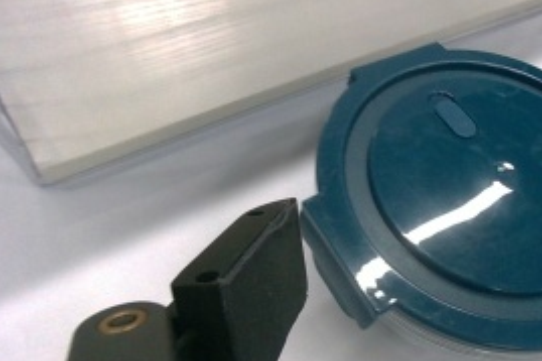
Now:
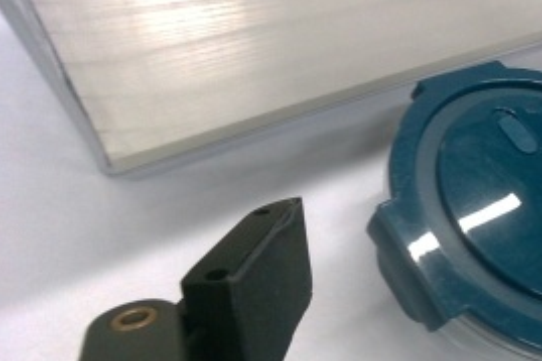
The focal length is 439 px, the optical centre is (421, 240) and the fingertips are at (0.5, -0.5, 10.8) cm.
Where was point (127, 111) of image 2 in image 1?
[57, 118]
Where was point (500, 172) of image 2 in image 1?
[435, 159]
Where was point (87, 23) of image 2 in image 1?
[14, 28]
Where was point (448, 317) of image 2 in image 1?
[376, 313]
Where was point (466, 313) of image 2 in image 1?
[395, 309]
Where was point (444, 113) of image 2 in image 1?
[378, 101]
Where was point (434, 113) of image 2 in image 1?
[367, 102]
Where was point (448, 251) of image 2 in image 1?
[377, 244]
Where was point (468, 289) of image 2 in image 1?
[397, 283]
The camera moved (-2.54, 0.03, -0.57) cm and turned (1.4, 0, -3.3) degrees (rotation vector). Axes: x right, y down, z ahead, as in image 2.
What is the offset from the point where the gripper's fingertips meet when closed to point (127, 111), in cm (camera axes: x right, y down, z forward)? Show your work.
Same point in image 1: (57, 118)
Lens distortion: small
With the camera's turn undone = (57, 118) rotated by (-1.4, 0, 3.3) degrees = (67, 109)
Disparity in x = 67 − 127 = -60 px
Pixels from centre = 67 − 421 = -354 px
Depth = (focal length × move right − pixels from centre × move ahead) ÷ disparity = (439 × (-2.54) − (-354) × (-0.57)) ÷ (-60) = (-1115.06 − 201.78) ÷ (-60) = -1316.84 ÷ (-60) = 21.9 cm
Right of the camera ≈ -14.8 cm
Down from the camera ≈ -6.5 cm
Offset = (right, down, depth) − fingertips = (-14.8, -6.5, 21.9) − (0.5, -0.5, 10.8) = (-15.3, -6.0, 11.1) cm
Between the fingers? no
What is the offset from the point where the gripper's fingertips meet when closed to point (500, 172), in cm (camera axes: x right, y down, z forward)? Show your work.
Same point in image 1: (435, 159)
Lens distortion: small
With the camera's turn undone = (435, 159) rotated by (-1.4, 0, 3.3) degrees = (439, 171)
Disparity in x = 439 − 500 = -61 px
Pixels from centre = 439 − 421 = 18 px
Depth = (focal length × move right − pixels from centre × move ahead) ÷ disparity = (439 × (-2.54) − 18 × (-0.57)) ÷ (-61) = (-1115.06 − (-10.26)) ÷ (-61) = -1104.8 ÷ (-61) = 18.1 cm
Right of the camera = (x − centre x) × depth ÷ focal length = (500 − 421) × 18.1 ÷ 439 = 3.3 cm
Down from the camera = (y − centre y) × depth ÷ focal length = (172 − 240) × 18.1 ÷ 439 = -2.8 cm
Offset = (right, down, depth) − fingertips = (3.3, -2.8, 18.1) − (0.5, -0.5, 10.8) = (2.8, -2.3, 7.3) cm
Between the fingers? no
